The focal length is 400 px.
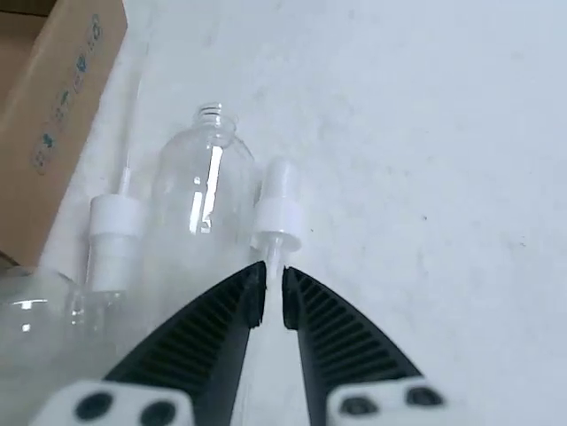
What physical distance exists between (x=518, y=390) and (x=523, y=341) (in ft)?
0.073

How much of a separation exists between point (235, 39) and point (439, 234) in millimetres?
174

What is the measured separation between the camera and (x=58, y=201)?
189mm

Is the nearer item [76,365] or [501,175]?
[76,365]

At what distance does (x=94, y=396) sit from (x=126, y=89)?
196 mm

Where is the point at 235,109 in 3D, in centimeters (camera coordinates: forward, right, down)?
(23.1, -3.3, -6.0)

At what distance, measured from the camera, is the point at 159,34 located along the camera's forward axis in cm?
25.2

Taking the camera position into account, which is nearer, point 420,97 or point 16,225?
point 16,225

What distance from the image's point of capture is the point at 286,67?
25.0cm

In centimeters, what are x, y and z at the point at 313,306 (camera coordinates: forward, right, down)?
(11.5, 0.6, 2.7)

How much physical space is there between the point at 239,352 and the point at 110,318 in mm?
84

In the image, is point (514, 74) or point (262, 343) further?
point (514, 74)

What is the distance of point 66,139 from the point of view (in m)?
0.189

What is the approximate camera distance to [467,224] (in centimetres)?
21.2

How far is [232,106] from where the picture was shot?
9.11 inches

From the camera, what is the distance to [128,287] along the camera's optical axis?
0.177 meters

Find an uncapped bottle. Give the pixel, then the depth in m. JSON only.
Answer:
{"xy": [199, 190], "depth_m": 0.202}

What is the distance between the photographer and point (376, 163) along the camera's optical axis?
224mm
